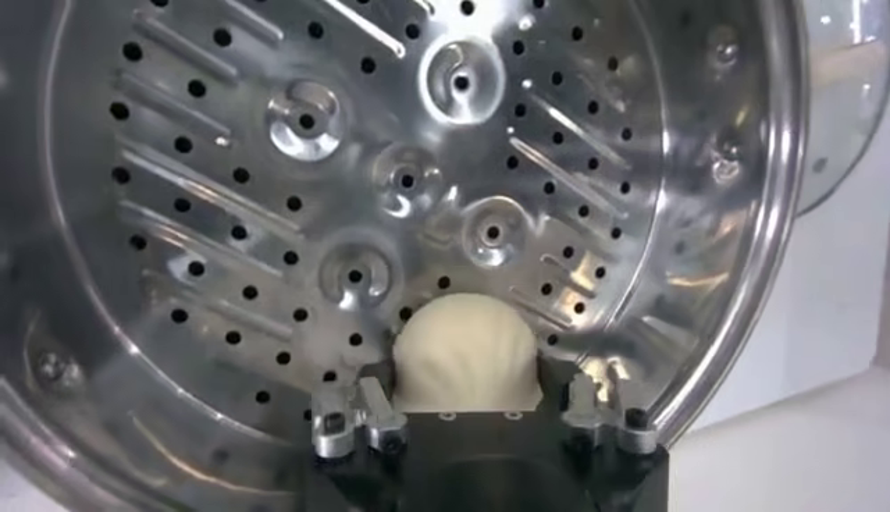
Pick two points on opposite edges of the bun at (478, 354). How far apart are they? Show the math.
Actual span: about 7.0 cm
Opposite edges: (392, 354), (537, 354)
Span in the image = 537 - 392 = 145 px
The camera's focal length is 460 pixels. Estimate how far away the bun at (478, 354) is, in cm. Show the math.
Depth = focal length * actual span / span in the image = 460 * 7.0 / 145 = 22.2 cm
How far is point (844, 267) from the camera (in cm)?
50.3
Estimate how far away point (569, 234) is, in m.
0.23
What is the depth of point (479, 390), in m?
0.20
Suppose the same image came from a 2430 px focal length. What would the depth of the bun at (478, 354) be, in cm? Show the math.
Depth = focal length * actual span / span in the image = 2430 * 7.0 / 145 = 117.3 cm
